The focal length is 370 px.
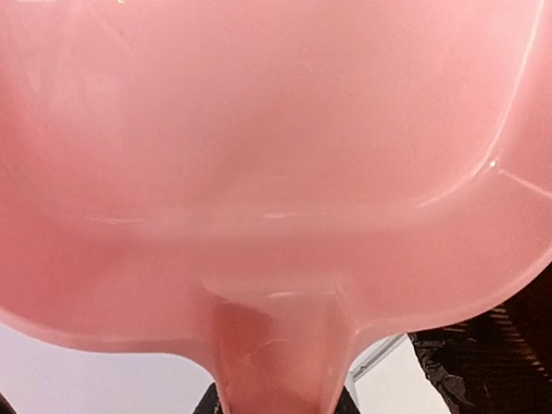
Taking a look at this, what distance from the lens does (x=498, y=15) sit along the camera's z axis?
0.067m

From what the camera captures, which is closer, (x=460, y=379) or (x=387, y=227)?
(x=387, y=227)

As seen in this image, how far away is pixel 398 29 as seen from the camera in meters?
0.068

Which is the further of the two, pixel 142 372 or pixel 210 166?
pixel 142 372

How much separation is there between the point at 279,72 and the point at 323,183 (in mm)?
26

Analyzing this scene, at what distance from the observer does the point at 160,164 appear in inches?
3.02

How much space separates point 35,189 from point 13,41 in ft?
0.112

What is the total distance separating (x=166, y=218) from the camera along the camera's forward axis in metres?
0.082

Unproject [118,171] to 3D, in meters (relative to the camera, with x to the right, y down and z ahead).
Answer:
(-0.035, -0.008, 0.076)

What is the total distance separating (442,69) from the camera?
0.237 ft

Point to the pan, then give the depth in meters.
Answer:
(264,116), 0.075 meters

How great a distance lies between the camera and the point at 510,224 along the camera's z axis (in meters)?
0.071

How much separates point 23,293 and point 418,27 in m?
0.097

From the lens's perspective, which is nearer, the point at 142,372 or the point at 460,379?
the point at 460,379

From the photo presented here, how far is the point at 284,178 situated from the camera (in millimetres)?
81

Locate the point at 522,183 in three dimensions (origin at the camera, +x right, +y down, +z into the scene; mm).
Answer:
(56, -5, 72)

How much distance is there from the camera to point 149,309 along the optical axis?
0.224 ft

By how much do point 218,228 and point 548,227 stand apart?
0.073 metres
